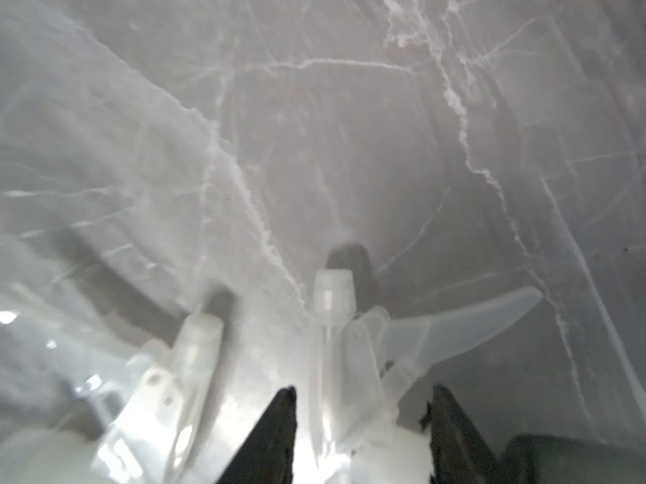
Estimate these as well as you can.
Q: depth of pixel [245, 464]
A. 0.349 m
B. 0.162 m
C. 0.751 m
D. 0.075 m
A: D.
Q: depth of pixel [407, 272]
A. 0.120 m
B. 0.212 m
A: A.
Q: depth of pixel [346, 406]
A. 0.110 m
B. 0.078 m
A: A.
